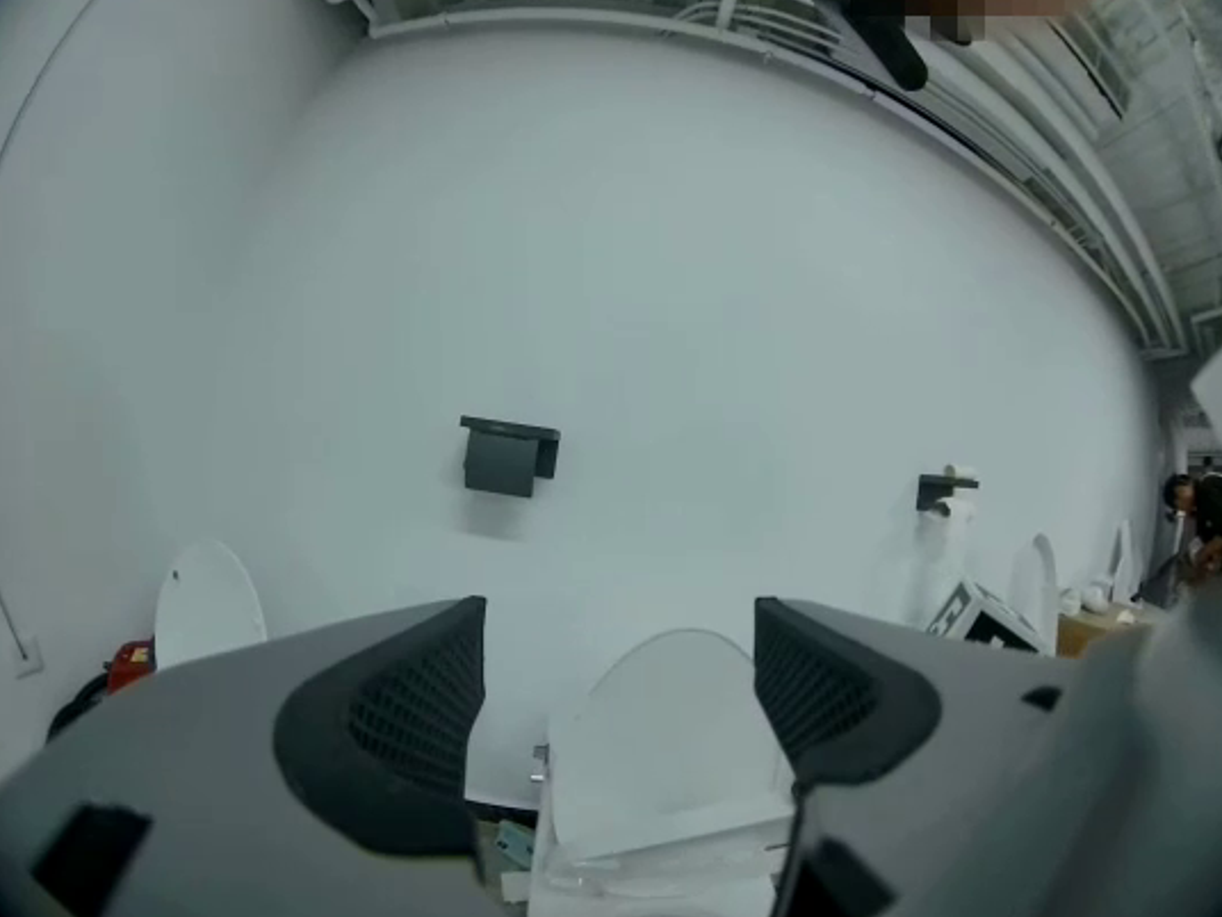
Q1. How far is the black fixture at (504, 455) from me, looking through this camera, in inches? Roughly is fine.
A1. 24 in

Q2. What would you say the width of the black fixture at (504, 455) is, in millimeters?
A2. 124 mm

